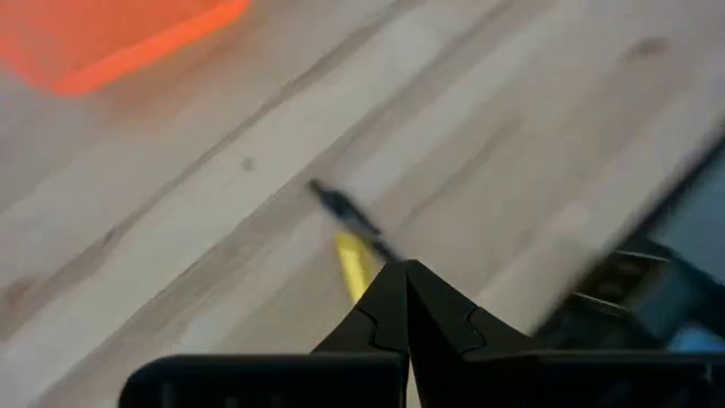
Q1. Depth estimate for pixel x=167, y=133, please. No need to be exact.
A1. 9 inches.

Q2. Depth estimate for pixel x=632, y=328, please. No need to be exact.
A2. 9 inches.

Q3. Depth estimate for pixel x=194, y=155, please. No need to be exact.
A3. 9 inches.

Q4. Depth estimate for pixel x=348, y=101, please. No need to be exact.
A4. 10 inches.

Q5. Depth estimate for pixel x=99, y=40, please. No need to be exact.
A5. 9 inches.

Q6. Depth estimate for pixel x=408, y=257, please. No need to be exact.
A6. 10 inches.

